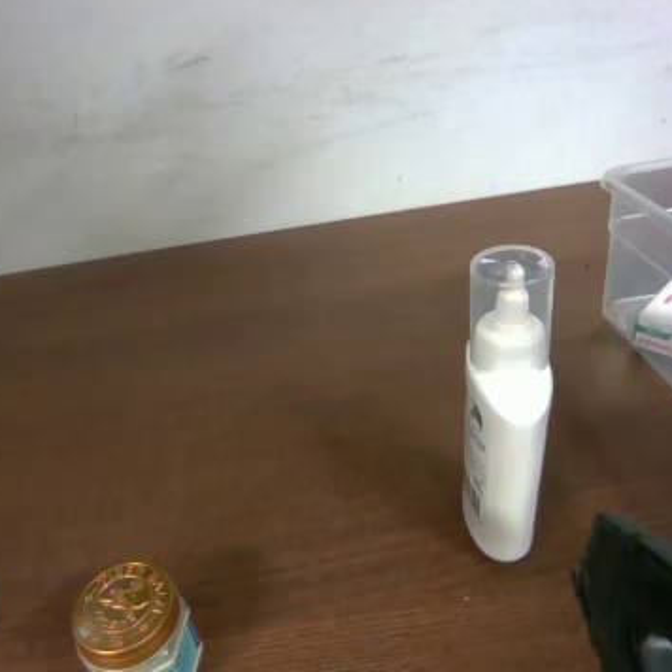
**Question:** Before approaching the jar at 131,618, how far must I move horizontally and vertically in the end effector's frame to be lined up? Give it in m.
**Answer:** Move the gripper 0.057m to the left and 0.121m down.

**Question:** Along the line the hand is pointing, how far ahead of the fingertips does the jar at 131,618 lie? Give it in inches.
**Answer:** Approx. 3.3in.

